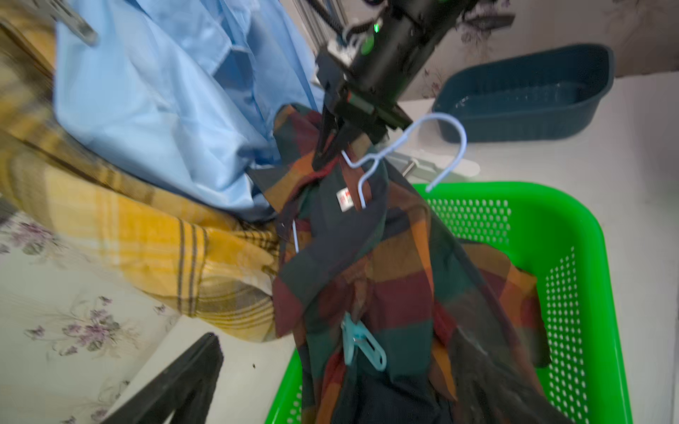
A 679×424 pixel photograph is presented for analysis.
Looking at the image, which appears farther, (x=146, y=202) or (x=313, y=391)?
(x=313, y=391)

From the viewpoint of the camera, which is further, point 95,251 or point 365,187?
point 365,187

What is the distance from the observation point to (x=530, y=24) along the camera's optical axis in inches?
18.63

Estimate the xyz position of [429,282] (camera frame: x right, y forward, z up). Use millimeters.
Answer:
(73, 186, -54)

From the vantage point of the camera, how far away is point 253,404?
14.28 inches

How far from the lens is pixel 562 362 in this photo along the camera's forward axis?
0.21 m

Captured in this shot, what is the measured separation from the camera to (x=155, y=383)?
0.226ft

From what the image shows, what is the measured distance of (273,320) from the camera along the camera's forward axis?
0.837 ft

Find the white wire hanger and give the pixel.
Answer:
(463,140)

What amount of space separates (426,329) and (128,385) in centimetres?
69.8

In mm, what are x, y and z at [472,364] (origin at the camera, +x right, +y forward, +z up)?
(45, 79, -48)

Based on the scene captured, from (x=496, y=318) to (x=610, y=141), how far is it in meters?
0.36

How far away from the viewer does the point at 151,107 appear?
7.25 inches

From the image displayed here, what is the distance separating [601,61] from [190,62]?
58.3 cm

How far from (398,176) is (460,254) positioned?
8.5 cm

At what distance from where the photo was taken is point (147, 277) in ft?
0.52

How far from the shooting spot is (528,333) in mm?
242

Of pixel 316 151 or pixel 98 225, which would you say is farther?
pixel 316 151
